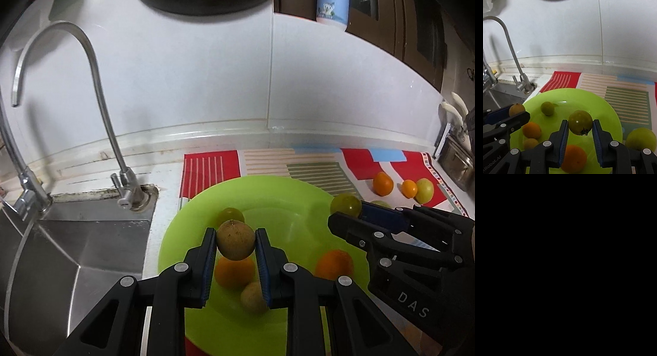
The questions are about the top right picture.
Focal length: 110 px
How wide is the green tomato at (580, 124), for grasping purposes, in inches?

Roughly 1 inch

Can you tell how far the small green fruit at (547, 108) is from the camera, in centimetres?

Roughly 21 centimetres

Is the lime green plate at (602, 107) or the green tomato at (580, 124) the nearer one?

The green tomato

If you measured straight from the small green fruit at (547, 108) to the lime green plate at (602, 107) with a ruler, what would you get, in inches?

Roughly 4 inches

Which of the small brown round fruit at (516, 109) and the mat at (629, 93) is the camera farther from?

The mat

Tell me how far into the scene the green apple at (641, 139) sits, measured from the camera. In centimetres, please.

Roughly 12 centimetres

